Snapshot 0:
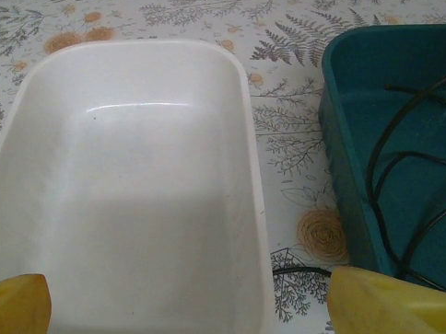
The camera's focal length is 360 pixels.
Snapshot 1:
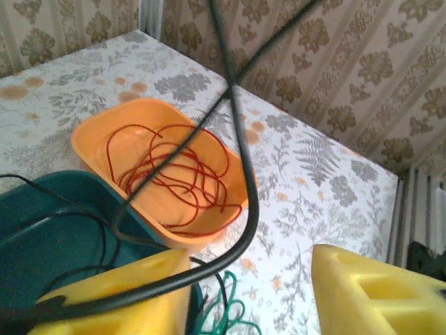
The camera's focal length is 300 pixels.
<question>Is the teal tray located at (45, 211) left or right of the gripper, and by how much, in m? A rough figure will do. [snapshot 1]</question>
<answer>left: 0.25 m</answer>
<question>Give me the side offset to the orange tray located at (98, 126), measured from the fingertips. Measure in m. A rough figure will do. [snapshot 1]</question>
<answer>left: 0.21 m</answer>
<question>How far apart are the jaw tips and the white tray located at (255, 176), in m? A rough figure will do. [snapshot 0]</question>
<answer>0.12 m</answer>
